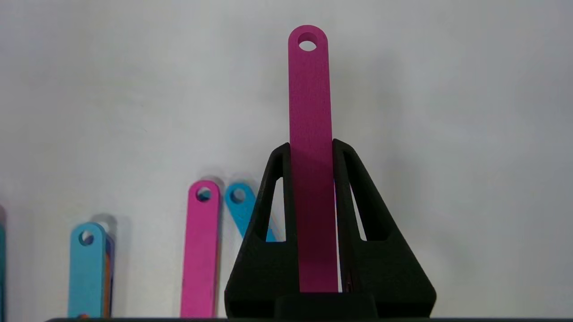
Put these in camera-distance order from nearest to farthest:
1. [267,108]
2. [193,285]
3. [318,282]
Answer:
[318,282] → [193,285] → [267,108]

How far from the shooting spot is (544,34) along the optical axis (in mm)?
198

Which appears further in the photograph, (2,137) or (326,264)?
(2,137)

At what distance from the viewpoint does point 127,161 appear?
0.639ft

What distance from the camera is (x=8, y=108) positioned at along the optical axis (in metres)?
0.200

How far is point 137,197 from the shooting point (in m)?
0.192

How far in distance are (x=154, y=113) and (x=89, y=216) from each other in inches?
3.16

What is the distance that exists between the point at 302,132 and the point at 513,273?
0.168 metres

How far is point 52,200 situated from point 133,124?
0.074m

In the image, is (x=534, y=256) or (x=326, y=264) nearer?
(x=326, y=264)

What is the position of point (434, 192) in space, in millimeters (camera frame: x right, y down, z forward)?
(95, 18, 188)

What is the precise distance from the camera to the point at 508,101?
0.194m

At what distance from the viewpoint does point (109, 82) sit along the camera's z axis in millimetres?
201

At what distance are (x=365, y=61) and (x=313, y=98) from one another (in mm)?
92

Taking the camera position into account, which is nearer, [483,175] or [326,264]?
[326,264]

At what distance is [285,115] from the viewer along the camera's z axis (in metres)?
0.196

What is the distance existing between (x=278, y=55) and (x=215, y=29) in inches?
1.92

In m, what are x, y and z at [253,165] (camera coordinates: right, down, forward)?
(-0.024, 0.001, 0.193)

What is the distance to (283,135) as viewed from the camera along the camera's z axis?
0.194 metres

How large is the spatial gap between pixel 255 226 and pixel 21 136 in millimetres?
206

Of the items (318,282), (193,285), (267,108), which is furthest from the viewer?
(267,108)

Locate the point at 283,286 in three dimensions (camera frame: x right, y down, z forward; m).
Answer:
(-0.001, 0.031, 0.074)

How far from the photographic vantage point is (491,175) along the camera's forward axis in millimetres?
189
